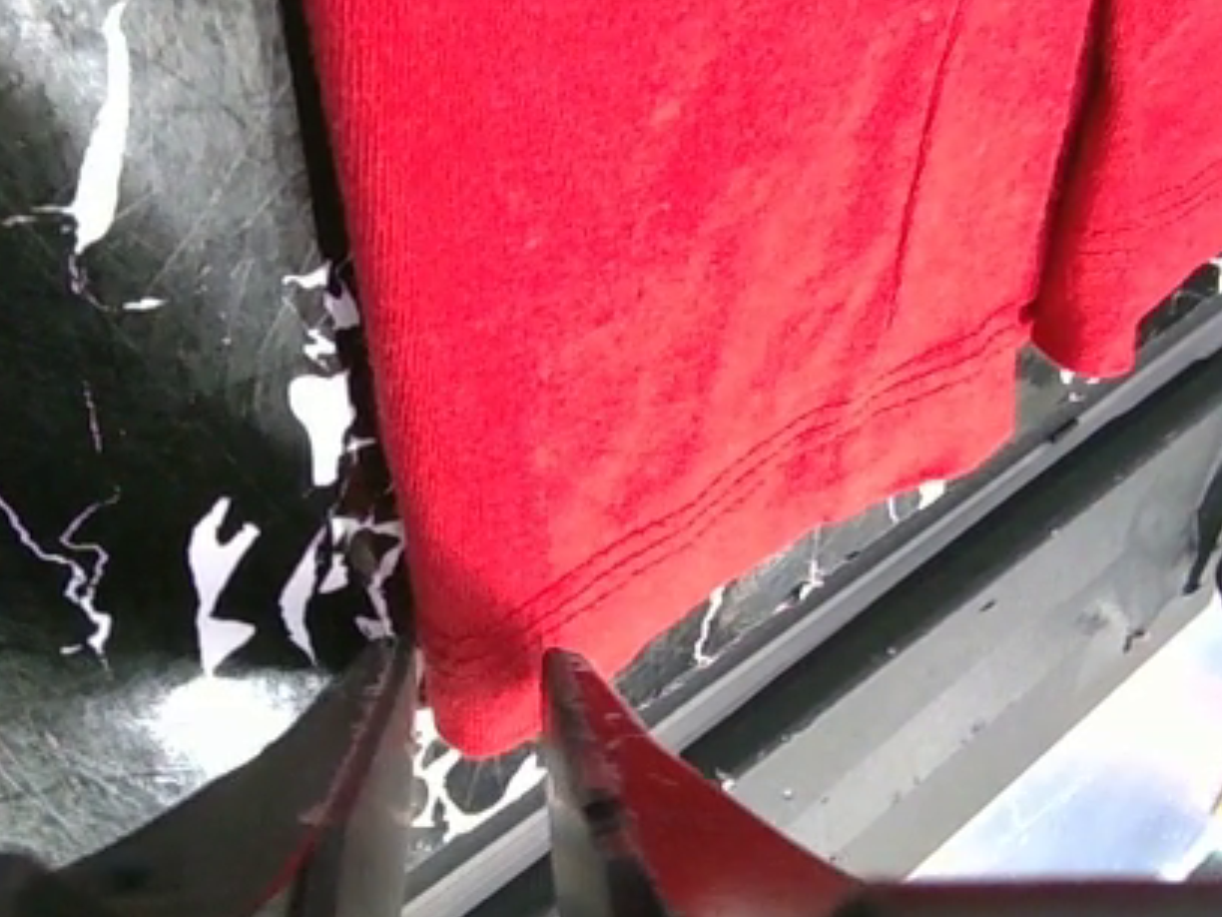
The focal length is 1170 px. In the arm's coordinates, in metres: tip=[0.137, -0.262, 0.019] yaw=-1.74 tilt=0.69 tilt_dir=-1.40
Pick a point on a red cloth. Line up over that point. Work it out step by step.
Red cloth: pixel (705, 82)
Spot straight below the gripper: (477, 677)
Offset right in the picture: about 0.033 m
Offset up in the picture: about 0.068 m
Picture right, in the arm's axes = (cos(yaw), sin(yaw)) = (cos(-1.74), sin(-1.74)) = (-0.168, -0.986)
Picture up, in the arm's axes = (-sin(yaw), cos(yaw)) = (0.986, -0.168)
Move = offset right * picture right + offset up * picture up = 0.033 * (-0.168, -0.986) + 0.068 * (0.986, -0.168) = (0.062, -0.044) m
Goal = tip + move = (0.137, -0.262) + (0.062, -0.044) = (0.199, -0.306) m
Length of the move = sqrt(0.062^2 + (-0.044)^2) = 0.076 m
Lined up before the move (within 0.02 m)? 0.076 >= 0.02, so no
